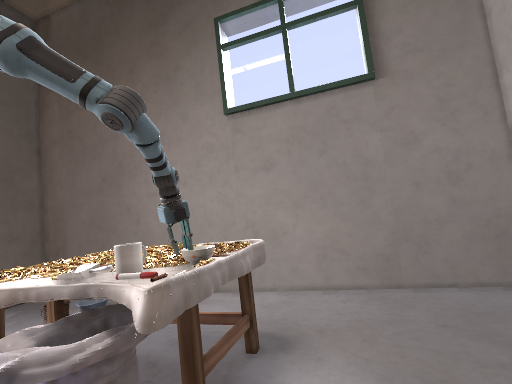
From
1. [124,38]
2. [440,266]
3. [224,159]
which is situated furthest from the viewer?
[124,38]

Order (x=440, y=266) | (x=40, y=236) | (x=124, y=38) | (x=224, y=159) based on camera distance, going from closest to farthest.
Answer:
(x=440, y=266) < (x=224, y=159) < (x=124, y=38) < (x=40, y=236)

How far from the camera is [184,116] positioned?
88.78 inches

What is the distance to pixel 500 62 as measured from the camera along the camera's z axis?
5.084 feet

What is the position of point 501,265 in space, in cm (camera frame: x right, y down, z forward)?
(146.3, 43.8, 153.5)

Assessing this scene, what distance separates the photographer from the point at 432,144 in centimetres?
167.4

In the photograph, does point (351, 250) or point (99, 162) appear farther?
point (99, 162)

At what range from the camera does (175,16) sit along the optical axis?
91.97 inches

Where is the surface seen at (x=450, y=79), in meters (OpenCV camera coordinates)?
(1.254, -0.725, 1.661)

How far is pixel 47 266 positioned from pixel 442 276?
215.9 centimetres

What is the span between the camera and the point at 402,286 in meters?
1.686

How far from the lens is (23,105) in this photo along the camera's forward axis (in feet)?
8.805

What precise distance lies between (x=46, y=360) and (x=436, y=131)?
7.009 feet

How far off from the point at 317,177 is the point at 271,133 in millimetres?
496

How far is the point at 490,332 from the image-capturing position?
3.471ft

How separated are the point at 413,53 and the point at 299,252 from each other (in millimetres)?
1572

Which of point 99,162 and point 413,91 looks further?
point 99,162

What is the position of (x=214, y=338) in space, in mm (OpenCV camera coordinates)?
(-207, 732, 1287)

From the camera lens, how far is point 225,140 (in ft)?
6.968

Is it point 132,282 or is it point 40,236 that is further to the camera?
point 40,236

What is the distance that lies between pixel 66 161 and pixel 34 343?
241.3 centimetres

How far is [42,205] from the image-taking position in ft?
8.947

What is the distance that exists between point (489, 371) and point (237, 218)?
1566 millimetres
